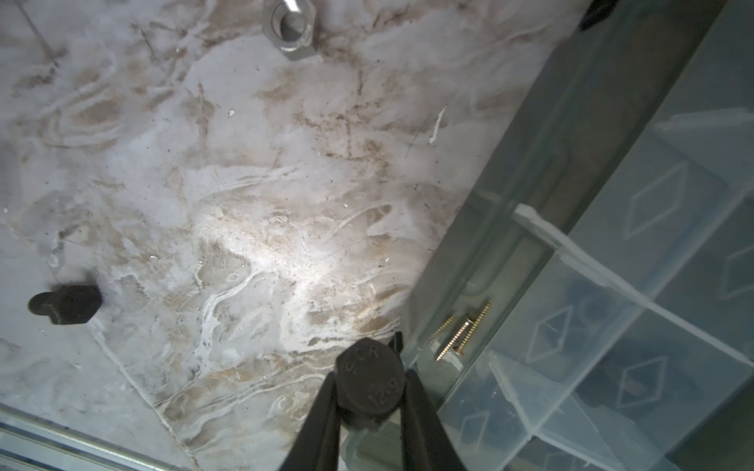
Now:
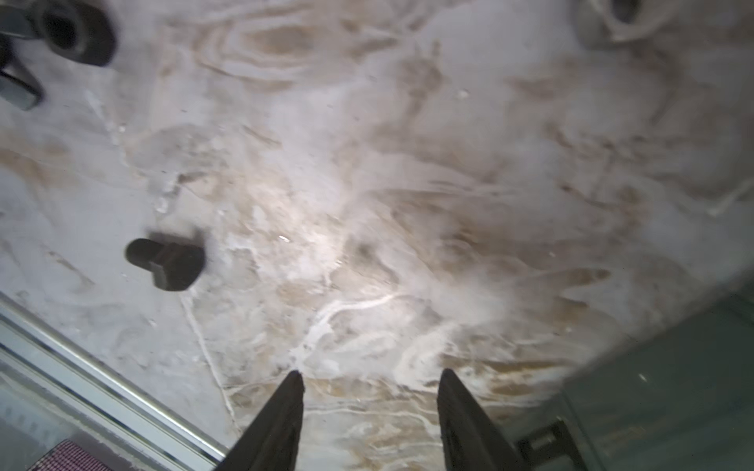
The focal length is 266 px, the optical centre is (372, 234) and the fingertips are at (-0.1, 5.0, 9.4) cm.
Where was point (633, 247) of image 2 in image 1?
[395, 182]
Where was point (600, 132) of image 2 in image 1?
[331, 110]
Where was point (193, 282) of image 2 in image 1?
[93, 315]
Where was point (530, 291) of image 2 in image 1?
[345, 239]
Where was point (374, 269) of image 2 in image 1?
[228, 259]
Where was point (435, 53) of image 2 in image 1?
[202, 91]
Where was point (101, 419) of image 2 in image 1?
out of view
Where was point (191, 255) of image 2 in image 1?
[82, 292]
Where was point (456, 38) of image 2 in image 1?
[211, 78]
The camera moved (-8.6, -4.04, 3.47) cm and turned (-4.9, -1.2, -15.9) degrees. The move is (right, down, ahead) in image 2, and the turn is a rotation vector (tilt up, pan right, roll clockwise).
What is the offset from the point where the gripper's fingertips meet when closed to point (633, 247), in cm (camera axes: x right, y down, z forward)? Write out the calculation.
In image 1: (395, 182)
Lens distortion: small
Corrected for the turn = (395, 182) rotated by (4.9, 1.2, 15.9) degrees = (418, 167)
Disparity in x = 418 - 633 = -215 px
Pixels from centre = 418 - 372 = 46 px
Depth = (focal length × move right - pixels from centre × move ahead) / disparity = (266 × (-8.6) - 46 × 3.47) / (-215) = (-2287.6 - 159.62) / (-215) = -2447.22 / (-215) = 11.4 cm
Right of the camera = (x - centre x) × depth / focal length = (633 - 372) × 11.4 / 266 = 11.2 cm
Down from the camera = (y - centre y) × depth / focal length = (247 - 234) × 11.4 / 266 = 0.6 cm
From the fingertips = (right, down, depth) - fingertips = (11.2, 0.6, 11.4) - (-0.1, 5.0, 9.4) = (11.3, -4.4, 2.0) cm
If I closed now, would that point be between the fingertips? no
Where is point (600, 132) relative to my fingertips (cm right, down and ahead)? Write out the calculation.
In image 1: (331, 110)
Lens distortion: small
Corrected for the turn = (331, 110) rotated by (4.9, 1.2, 15.9) degrees = (375, 75)
Disparity in x = 375 - 600 = -225 px
Pixels from centre = 375 - 372 = 3 px
Depth = (focal length × move right - pixels from centre × move ahead) / disparity = (266 × (-8.6) - 3 × 3.47) / (-225) = (-2287.6 - 10.41) / (-225) = -2298.01 / (-225) = 10.2 cm
Right of the camera ≈ 8.8 cm
Down from the camera ≈ -3.7 cm
From the fingertips = (right, down, depth) - fingertips = (8.8, -3.7, 10.2) - (-0.1, 5.0, 9.4) = (8.9, -8.7, 0.8) cm
If I closed now, would that point be between the fingertips? no
